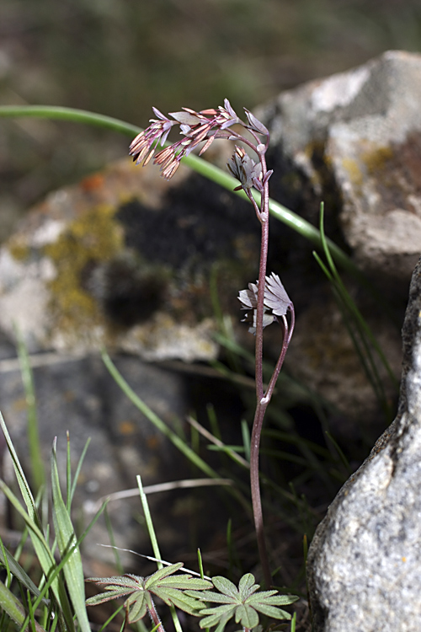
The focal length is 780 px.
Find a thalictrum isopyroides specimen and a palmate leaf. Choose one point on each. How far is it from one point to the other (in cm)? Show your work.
Thalictrum isopyroides specimen: pixel (268, 287), depth ≈ 24.0 cm
Palmate leaf: pixel (150, 587), depth ≈ 23.5 cm
Offset in the image plane ≈ 9.8 cm
Depth offset = 24.0 - 23.5 = 0.5 cm
Total distance = sqrt(offset in the image plane^2 + depth offset^2) = sqrt(9.8^2 + 0.5^2) = 9.8 cm
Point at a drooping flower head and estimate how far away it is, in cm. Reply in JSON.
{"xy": [197, 136], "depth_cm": 22.3}
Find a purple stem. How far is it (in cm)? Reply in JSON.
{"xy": [271, 385], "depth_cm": 24.1}
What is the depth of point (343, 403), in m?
0.357
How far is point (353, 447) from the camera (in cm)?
35.2
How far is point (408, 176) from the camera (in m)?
0.342
